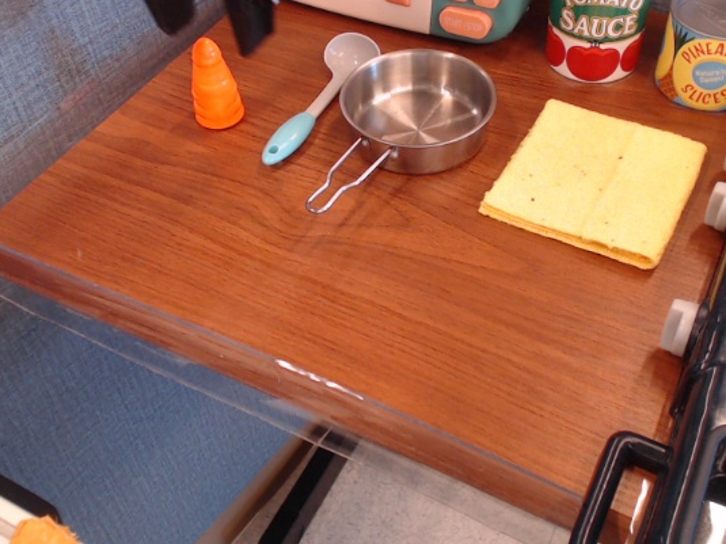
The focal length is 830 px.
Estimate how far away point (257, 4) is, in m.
0.447
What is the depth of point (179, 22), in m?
0.496
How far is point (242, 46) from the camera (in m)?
0.467
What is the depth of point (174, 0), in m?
0.486
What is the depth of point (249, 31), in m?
0.454
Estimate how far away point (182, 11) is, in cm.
49.5
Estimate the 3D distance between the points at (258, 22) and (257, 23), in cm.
0.1
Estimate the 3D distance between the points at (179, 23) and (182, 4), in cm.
1.1
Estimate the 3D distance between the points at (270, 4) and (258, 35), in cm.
2.0
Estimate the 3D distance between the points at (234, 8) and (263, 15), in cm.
2.9
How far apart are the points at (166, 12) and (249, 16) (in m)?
0.068
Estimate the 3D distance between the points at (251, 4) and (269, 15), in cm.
2.9
